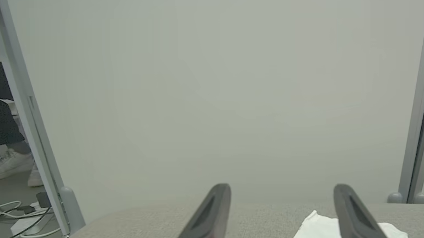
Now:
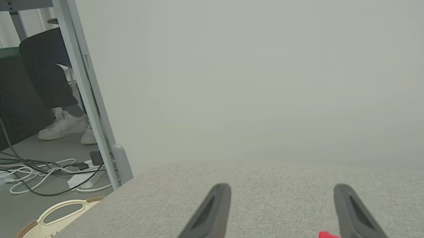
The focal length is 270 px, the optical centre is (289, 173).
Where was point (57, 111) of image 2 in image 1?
[1, 148]
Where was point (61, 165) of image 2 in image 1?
[4, 208]
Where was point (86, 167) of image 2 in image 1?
[32, 210]
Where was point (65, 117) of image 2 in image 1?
[11, 155]
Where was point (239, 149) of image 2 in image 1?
[197, 185]
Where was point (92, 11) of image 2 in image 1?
[37, 52]
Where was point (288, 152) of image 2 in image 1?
[247, 186]
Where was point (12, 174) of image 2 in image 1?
out of view
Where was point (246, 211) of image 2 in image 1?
out of view
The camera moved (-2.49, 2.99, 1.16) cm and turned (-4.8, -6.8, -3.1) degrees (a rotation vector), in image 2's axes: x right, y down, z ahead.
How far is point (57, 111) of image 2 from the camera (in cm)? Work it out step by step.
Same point in image 1: (1, 148)
Lens distortion: too large to triangulate
Estimated depth ≈ 163.5 cm
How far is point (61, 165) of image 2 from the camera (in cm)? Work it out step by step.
Same point in image 1: (4, 208)
Lens distortion: too large to triangulate
Estimated depth ≈ 121.9 cm
